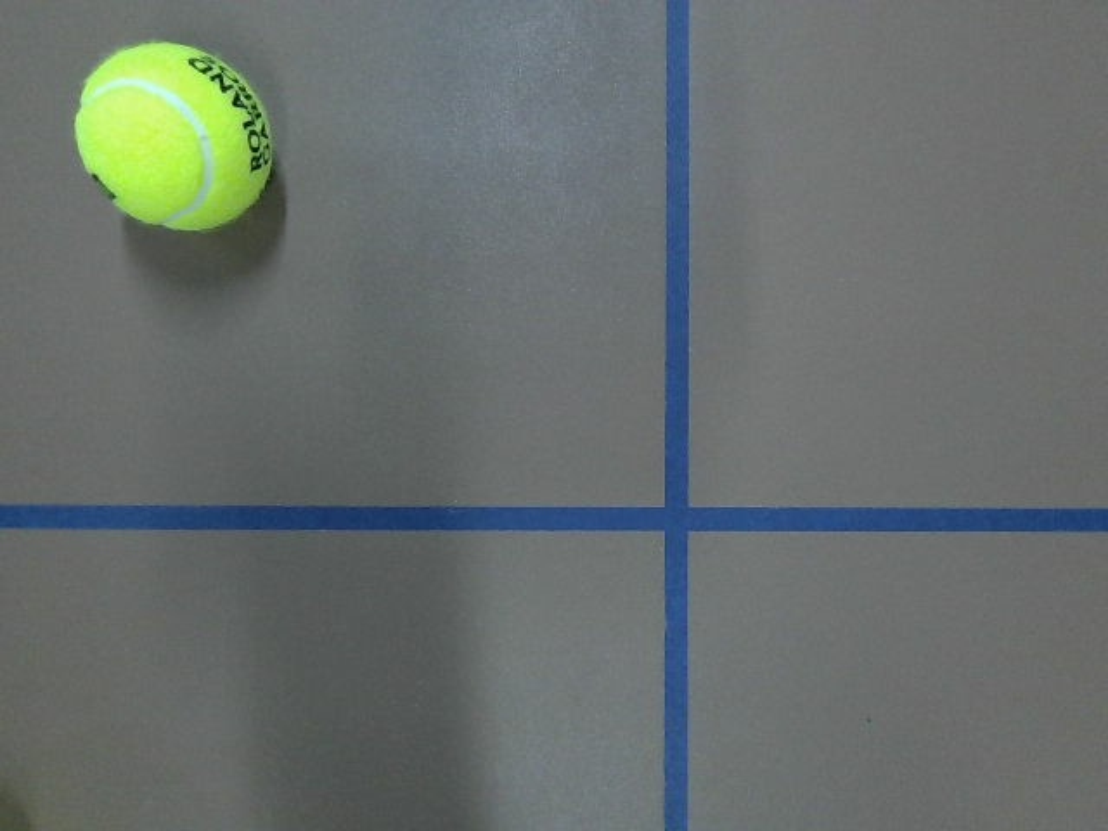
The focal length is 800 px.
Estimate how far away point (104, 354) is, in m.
0.34
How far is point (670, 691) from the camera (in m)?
0.34
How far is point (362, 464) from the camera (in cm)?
33.8
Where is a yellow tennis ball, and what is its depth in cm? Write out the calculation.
Location: (175, 137)
Edges: (155, 224), (194, 48)
Apparent span = sqrt((194 - 155)^2 + (224 - 48)^2) = 180 px
Physical span: about 6.6 cm
Distance = focal length * physical span / apparent span = 800 * 6.6 / 180 = 29.3 cm
